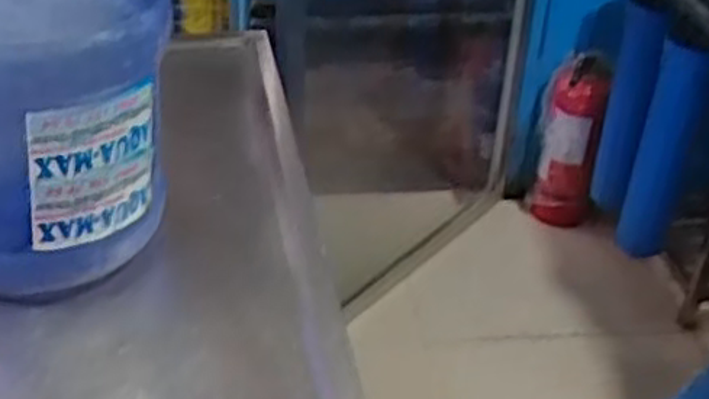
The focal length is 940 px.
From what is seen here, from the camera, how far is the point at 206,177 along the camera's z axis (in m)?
0.991

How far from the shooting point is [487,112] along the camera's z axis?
8.489ft

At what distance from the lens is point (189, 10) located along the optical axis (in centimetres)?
288.1

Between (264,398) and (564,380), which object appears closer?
(264,398)

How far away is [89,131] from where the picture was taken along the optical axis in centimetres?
73.3

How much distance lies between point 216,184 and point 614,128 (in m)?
1.527

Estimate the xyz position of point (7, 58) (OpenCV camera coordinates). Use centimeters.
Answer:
(-25.2, -10.2, 65.9)

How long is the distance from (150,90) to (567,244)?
1.791 meters

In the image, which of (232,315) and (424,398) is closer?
(232,315)

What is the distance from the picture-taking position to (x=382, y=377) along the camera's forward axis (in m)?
1.967

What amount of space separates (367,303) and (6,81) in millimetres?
1509

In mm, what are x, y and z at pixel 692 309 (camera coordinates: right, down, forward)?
(764, 251, 2228)

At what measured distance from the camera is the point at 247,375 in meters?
0.747

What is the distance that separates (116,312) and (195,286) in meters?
0.077

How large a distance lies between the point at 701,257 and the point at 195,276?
170.2 centimetres

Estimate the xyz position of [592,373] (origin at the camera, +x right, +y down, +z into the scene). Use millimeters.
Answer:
(504, 373, 2072)

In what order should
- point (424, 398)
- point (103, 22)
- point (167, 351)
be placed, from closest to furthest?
point (103, 22)
point (167, 351)
point (424, 398)

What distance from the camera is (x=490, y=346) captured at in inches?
82.51

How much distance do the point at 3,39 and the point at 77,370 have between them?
270 mm

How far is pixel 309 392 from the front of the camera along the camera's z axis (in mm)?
741

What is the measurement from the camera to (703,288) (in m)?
2.237

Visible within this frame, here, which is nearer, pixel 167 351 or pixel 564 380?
pixel 167 351

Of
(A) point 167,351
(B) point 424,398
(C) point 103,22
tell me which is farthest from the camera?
(B) point 424,398
